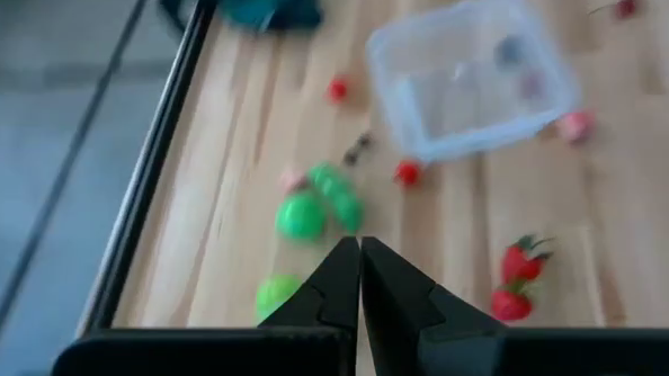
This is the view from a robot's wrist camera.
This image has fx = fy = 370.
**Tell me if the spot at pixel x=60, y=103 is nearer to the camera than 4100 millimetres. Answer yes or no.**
Yes.

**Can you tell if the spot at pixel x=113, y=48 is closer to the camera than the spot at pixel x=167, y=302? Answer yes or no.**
No.

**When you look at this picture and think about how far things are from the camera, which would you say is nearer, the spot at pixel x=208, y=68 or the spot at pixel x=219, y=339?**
The spot at pixel x=219, y=339.

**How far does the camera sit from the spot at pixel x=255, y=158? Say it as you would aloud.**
Four hundred sixty-four millimetres.

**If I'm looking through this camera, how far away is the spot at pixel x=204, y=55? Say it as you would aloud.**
Five hundred sixty-five millimetres.

